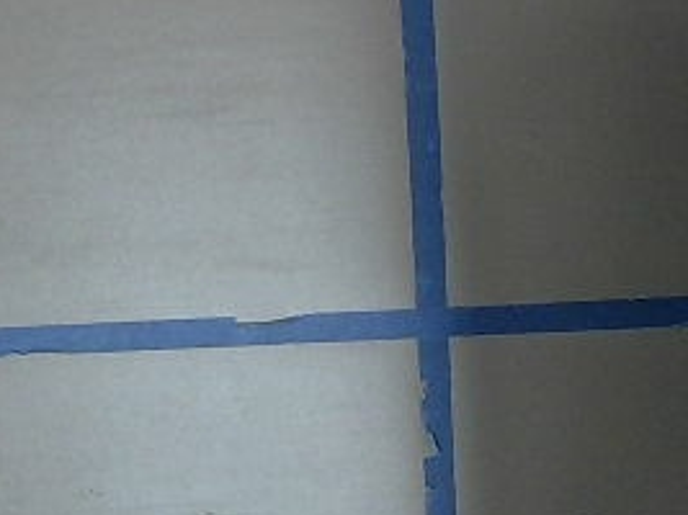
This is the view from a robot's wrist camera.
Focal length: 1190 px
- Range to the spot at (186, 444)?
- 0.397 meters.
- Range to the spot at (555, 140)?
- 0.365 meters.
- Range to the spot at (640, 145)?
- 0.363 meters.
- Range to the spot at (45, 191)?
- 0.381 meters.
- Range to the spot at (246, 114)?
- 0.370 meters.
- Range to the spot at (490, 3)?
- 0.357 meters.
